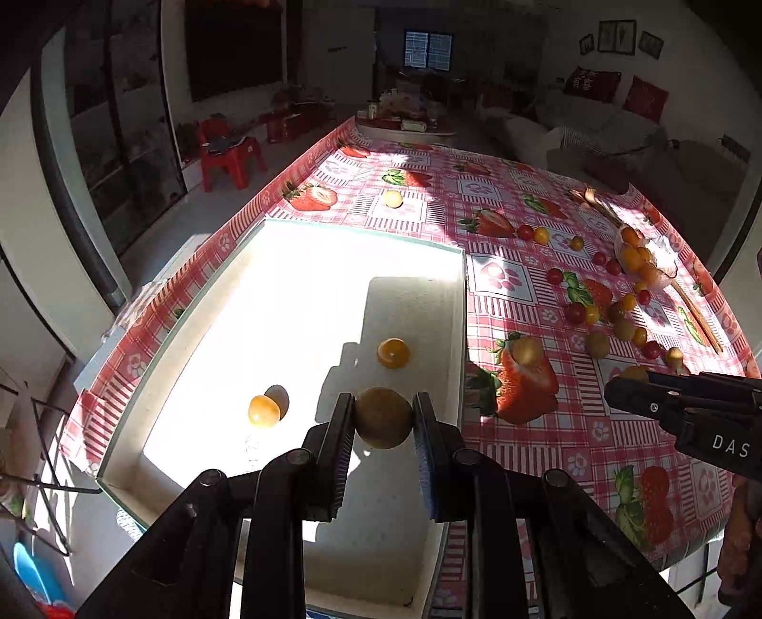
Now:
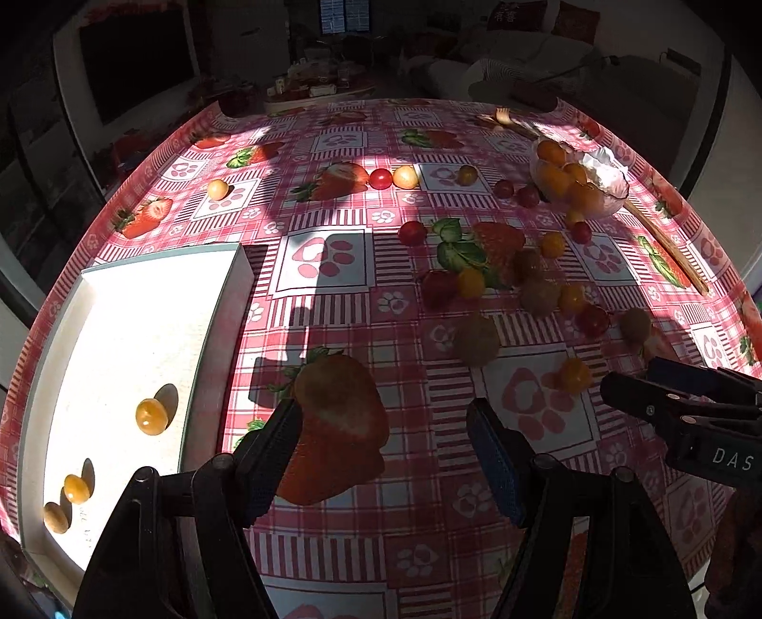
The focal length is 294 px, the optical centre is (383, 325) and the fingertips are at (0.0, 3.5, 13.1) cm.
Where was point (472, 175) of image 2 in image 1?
[580, 245]
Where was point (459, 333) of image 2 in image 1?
[587, 341]
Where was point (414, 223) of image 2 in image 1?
[556, 270]
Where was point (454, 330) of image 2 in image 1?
[583, 339]
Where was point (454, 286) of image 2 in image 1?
[583, 315]
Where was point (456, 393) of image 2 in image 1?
[588, 372]
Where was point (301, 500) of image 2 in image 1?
[515, 421]
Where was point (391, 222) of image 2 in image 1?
[537, 265]
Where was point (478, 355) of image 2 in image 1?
[599, 355]
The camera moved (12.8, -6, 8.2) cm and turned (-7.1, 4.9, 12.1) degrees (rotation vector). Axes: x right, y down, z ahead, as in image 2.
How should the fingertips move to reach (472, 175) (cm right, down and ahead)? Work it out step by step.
In image 1: (580, 245)
Lens distortion: too large to triangulate
Depth: about 25.8 cm
Right of the camera: about 8.9 cm
Down from the camera: about -15.0 cm
Offset = (right, down, depth) - fingertips = (8.9, -15.0, 25.8) - (0.0, 3.5, 13.1) = (8.9, -18.5, 12.7) cm
Between the fingers? no
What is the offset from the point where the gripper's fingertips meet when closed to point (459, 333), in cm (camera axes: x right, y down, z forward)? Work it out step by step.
In image 1: (587, 341)
Lens distortion: too large to triangulate
Depth: about 15.2 cm
Right of the camera = (x - centre x) * depth / focal length = (459 - 383) * 15.2 / 294 = 3.9 cm
Down from the camera = (y - centre y) * depth / focal length = (333 - 325) * 15.2 / 294 = 0.4 cm
Offset = (right, down, depth) - fingertips = (3.9, 0.4, 15.2) - (0.0, 3.5, 13.1) = (3.9, -3.1, 2.1) cm
Between the fingers? no
